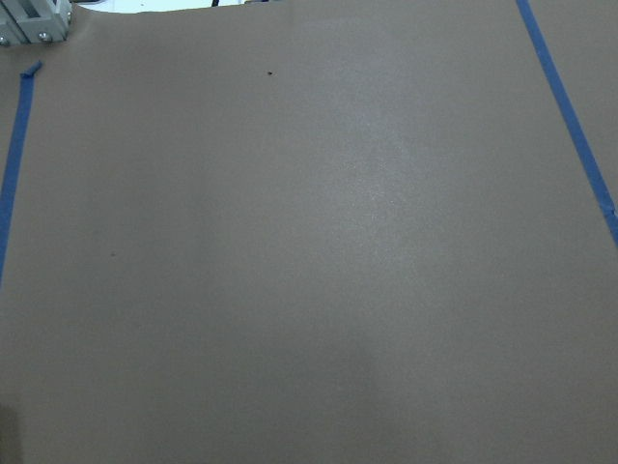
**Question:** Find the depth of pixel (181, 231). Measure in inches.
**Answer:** 11.4in

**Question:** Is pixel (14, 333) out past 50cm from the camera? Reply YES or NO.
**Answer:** NO

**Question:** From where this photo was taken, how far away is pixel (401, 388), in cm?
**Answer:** 25.2cm

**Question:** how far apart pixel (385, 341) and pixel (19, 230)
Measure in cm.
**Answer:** 24.4cm

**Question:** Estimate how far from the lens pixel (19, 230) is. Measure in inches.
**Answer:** 11.4in

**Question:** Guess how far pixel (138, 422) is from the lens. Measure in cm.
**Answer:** 24.4cm

